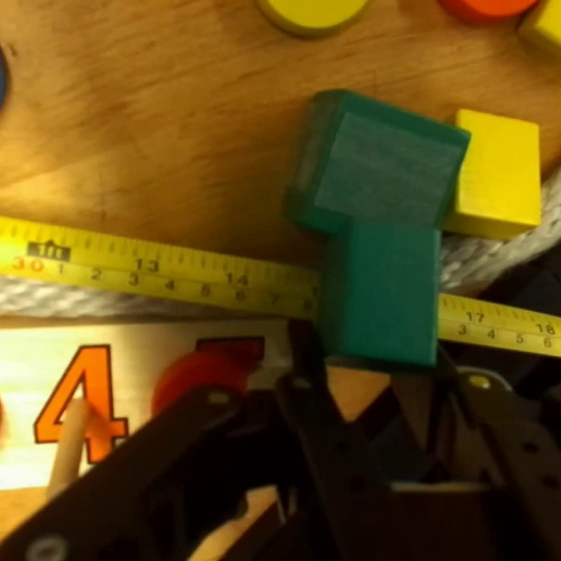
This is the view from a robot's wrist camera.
- To grasp the dark green block at (378, 320), what opening width is needed?
- 29 mm
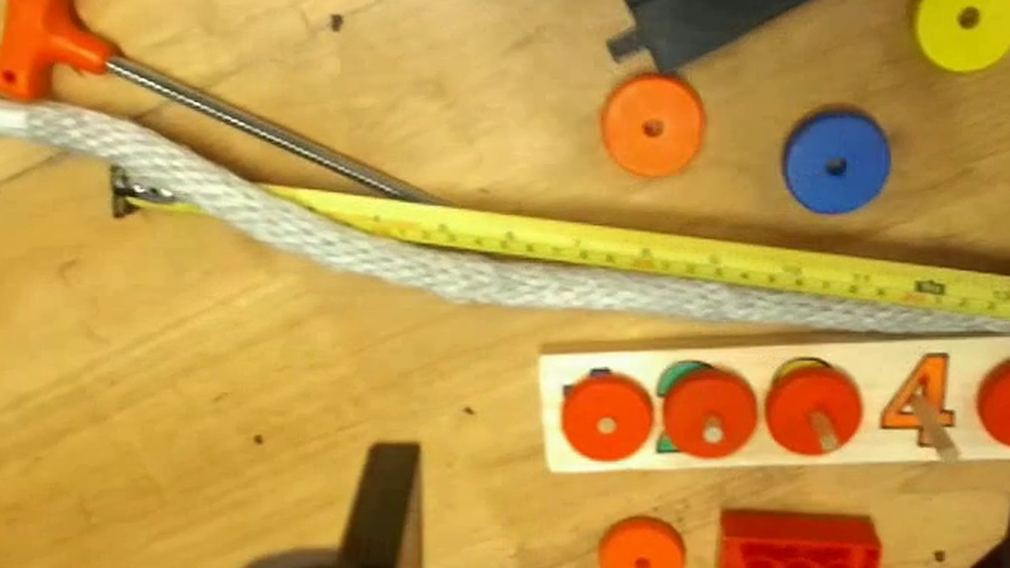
- To grasp the blue disc at (840, 146), what opening width is needed?
- 38 mm
